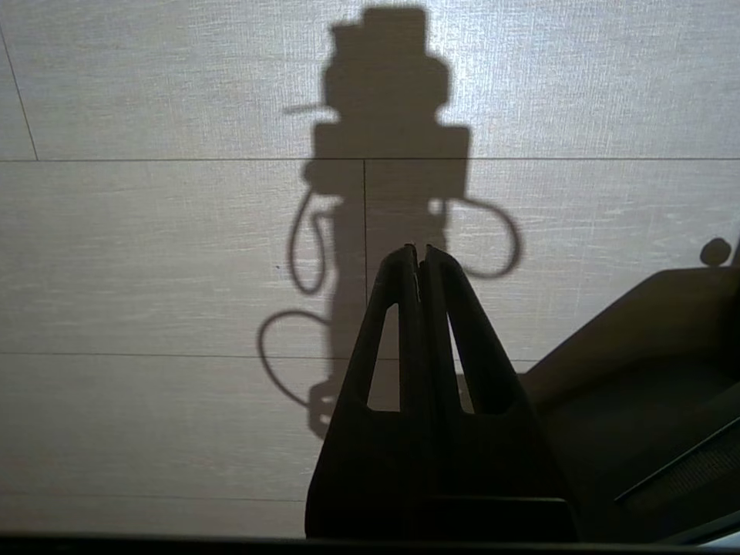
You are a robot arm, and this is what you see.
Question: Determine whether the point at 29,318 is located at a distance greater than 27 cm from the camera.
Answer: Yes.

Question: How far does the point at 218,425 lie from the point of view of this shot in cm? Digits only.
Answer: 55

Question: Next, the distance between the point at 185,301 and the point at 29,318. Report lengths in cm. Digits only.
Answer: 17

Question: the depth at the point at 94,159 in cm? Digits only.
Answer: 45

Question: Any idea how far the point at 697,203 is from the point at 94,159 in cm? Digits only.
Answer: 53

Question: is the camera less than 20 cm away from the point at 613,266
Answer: No.

